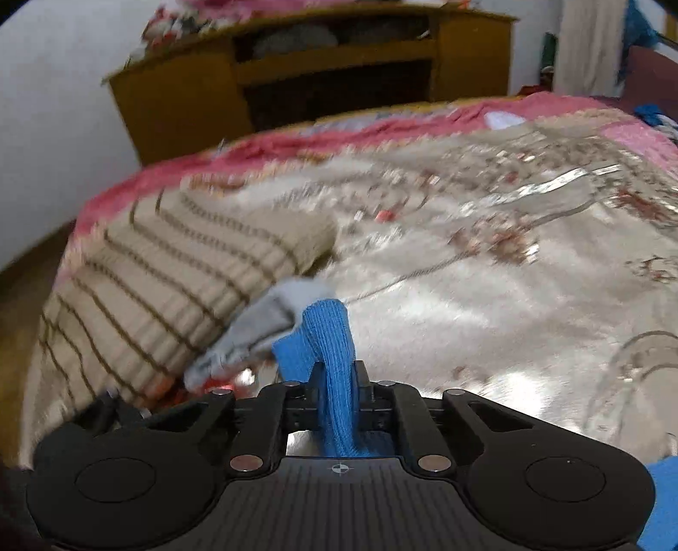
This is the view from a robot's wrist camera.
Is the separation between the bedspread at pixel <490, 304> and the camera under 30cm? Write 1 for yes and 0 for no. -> 1
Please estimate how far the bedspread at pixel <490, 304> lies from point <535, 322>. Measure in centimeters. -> Best guess: 4.0cm.
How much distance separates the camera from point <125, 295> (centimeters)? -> Estimated at 21.0cm.
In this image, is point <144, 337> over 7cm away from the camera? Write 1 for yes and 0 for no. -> 1
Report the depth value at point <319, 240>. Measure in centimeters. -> Somewhere near 26.5cm.
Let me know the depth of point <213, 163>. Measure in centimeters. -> About 46.0cm.
